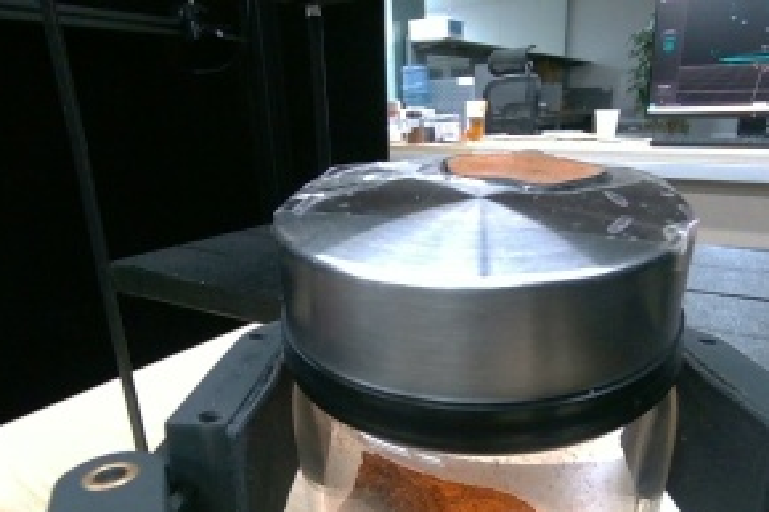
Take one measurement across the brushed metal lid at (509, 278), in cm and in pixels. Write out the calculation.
Real span: about 5.0 cm
Opposite edges: (285, 278), (685, 278)
Apparent span = 685 - 285 = 400 px
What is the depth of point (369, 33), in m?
1.443
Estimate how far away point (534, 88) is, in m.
2.892
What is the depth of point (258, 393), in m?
0.078
